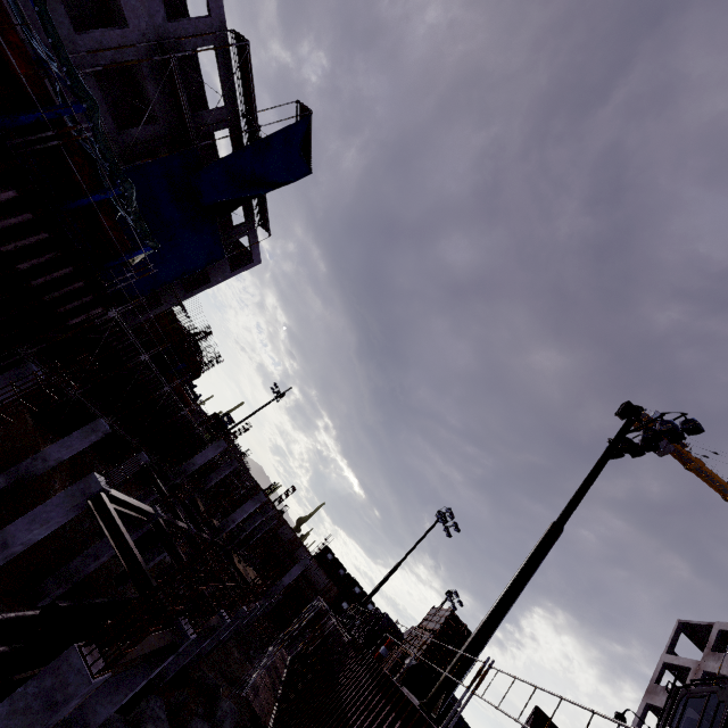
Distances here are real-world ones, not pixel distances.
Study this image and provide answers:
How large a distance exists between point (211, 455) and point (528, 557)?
2284 cm

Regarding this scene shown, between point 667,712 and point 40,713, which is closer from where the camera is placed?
point 40,713

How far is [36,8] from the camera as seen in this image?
20.2 ft

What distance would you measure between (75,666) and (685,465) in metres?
67.6

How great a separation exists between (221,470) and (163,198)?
68.6 feet

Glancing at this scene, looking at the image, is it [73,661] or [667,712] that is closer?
[73,661]

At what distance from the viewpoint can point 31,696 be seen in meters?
4.97

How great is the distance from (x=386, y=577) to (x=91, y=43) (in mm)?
35010

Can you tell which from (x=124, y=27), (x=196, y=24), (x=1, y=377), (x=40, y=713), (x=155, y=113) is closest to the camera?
(x=40, y=713)

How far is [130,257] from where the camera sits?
10359mm

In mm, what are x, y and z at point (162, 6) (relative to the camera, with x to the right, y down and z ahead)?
(-9092, -16109, 16391)

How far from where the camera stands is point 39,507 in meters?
10.4

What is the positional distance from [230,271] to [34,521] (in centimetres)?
2355

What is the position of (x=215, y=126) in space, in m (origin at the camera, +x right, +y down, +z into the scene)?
(-8.79, -14.05, 21.56)

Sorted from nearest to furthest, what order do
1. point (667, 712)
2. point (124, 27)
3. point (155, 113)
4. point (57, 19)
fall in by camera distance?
point (667, 712), point (57, 19), point (124, 27), point (155, 113)

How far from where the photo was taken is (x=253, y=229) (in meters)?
28.9

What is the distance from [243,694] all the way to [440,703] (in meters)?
9.91

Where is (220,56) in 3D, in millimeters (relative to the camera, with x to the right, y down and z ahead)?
(-7616, -16285, 19266)

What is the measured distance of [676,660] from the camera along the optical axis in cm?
3256

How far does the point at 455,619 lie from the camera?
11648 millimetres

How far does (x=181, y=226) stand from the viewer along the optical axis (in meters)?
22.5

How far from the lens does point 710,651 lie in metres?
30.8

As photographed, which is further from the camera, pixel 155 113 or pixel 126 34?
pixel 155 113
